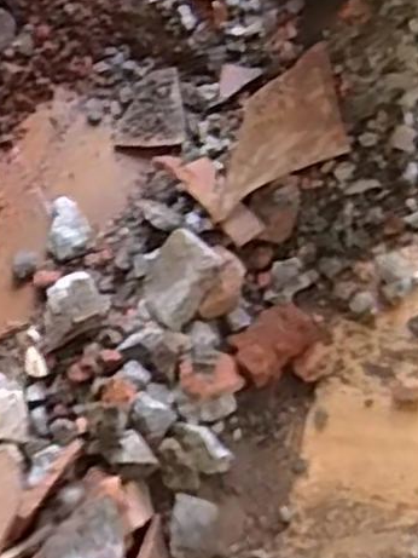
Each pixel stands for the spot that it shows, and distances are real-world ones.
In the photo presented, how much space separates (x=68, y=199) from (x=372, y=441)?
1.338 feet

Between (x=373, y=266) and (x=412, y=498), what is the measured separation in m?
0.233

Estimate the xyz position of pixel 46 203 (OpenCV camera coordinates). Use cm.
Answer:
(-18.0, -8.3, 93.6)

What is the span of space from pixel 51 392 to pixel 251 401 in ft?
0.669

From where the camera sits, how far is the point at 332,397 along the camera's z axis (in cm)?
89.3

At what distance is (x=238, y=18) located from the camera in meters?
0.935

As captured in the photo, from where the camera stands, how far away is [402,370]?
2.904ft

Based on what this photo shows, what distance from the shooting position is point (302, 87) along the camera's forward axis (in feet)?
2.902

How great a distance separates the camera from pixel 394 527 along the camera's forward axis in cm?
85.3

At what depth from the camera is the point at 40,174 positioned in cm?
95.1

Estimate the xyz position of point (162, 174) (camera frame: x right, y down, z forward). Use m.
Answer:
(-0.050, -0.112, 0.912)

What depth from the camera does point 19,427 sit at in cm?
86.1

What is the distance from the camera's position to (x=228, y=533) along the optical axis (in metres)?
0.851

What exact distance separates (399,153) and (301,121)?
0.123 m

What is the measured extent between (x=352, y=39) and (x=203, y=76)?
0.167 metres

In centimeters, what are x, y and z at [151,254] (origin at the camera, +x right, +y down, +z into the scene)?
(-6.0, -2.5, 88.3)

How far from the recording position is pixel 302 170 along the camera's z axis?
90.7 centimetres

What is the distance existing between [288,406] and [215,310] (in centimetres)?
12.1
